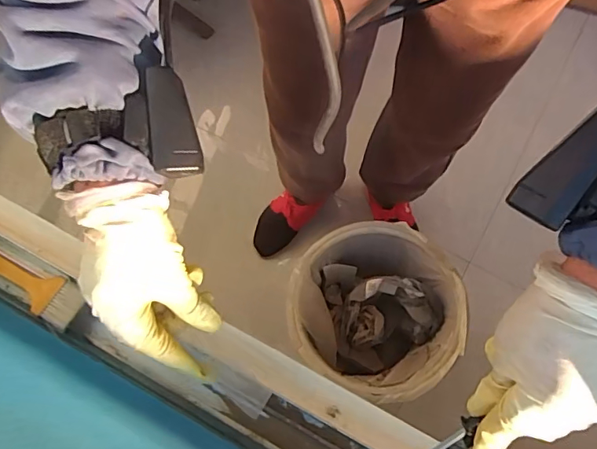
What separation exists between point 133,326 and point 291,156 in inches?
22.54

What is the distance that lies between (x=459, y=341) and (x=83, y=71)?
1.988ft

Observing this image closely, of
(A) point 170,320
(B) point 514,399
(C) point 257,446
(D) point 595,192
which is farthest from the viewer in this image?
(C) point 257,446

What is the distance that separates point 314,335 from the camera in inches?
29.14

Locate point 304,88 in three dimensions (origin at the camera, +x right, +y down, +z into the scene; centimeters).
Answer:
(0.7, -16.8, 62.3)

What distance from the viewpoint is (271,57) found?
62.7 cm

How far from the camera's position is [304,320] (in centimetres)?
73.0

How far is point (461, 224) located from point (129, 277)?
93.5cm

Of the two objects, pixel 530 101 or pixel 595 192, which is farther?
pixel 530 101

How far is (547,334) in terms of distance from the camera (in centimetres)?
25.6

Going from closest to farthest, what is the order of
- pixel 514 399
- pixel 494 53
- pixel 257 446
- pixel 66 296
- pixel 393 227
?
pixel 514 399, pixel 257 446, pixel 66 296, pixel 494 53, pixel 393 227

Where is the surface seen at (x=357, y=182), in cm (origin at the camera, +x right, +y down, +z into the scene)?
(12.2, -8.5, 101.3)

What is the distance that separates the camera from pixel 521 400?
10.40 inches

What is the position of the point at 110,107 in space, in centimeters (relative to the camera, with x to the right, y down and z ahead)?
(-12.2, -7.5, 32.1)

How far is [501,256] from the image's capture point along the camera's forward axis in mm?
1112

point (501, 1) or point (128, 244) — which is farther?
point (501, 1)

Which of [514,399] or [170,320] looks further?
[170,320]

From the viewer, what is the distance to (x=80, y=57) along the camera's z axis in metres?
0.306

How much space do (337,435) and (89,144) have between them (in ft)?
1.005

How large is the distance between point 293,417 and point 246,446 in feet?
0.154

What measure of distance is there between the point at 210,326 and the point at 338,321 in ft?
1.527

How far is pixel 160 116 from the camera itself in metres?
0.326

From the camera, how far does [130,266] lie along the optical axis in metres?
0.328
